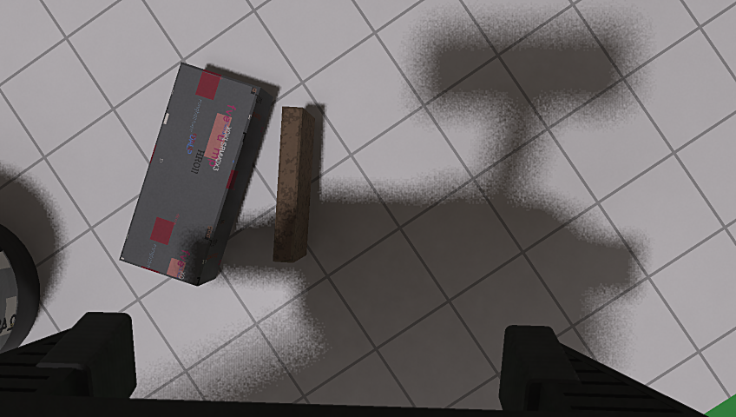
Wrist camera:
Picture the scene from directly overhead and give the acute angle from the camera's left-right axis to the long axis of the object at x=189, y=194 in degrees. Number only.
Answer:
72
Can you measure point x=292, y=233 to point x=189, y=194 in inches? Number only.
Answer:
1.6
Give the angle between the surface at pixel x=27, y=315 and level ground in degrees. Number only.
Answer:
90
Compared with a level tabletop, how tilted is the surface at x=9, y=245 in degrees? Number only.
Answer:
90
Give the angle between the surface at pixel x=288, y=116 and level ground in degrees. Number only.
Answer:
1
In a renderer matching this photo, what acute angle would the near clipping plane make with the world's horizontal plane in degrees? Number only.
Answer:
3
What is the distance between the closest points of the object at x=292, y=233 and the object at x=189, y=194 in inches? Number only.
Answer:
0.4
